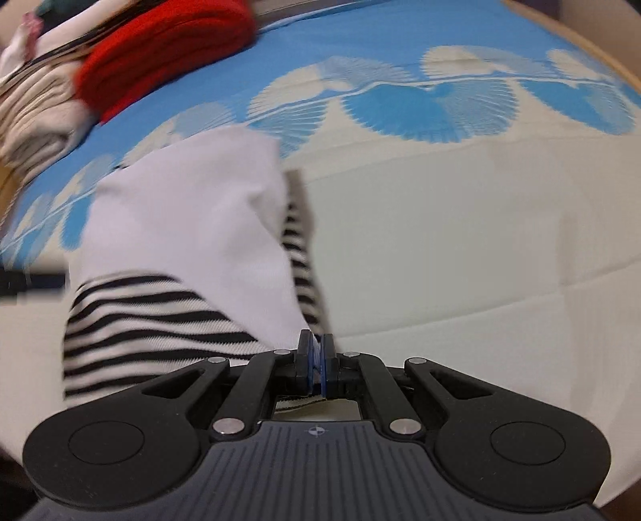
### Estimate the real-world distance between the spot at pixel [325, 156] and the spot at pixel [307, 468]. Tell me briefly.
distance from the spot at pixel [325, 156] to the spot at pixel [307, 468] is roughly 33.1 cm

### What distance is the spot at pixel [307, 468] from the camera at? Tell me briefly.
The spot at pixel [307, 468] has a depth from the camera of 4.5 cm.

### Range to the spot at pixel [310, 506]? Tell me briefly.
Seen from the camera, the spot at pixel [310, 506] lies at a depth of 3.6 cm.

